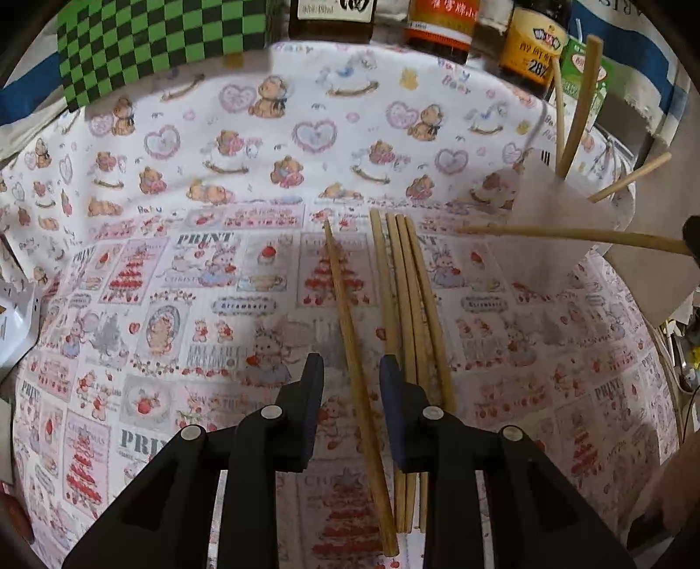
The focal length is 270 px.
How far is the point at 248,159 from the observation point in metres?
0.199

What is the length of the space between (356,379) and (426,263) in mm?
111

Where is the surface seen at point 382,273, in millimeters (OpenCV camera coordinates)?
(25, -14, 193)

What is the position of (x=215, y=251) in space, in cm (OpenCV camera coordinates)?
(-10.6, -3.2, 19.3)

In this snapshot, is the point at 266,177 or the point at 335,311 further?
the point at 266,177

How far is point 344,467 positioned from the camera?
0.380 feet

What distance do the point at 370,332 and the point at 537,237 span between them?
0.158 meters

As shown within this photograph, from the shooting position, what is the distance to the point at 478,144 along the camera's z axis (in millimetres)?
210

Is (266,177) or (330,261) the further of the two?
(266,177)

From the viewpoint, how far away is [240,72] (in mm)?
133

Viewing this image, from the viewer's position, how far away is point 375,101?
17.3 cm

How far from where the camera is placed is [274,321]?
0.163 m

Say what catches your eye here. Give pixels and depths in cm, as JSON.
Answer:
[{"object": "desk", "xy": [132, 307], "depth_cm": 15.4}, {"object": "chopstick", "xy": [569, 236], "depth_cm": 14.9}]

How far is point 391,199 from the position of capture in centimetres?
25.6

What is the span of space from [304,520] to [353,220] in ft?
0.726

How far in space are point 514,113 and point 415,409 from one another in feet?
0.871

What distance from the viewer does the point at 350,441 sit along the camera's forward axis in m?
0.125

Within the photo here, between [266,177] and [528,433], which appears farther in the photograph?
[266,177]
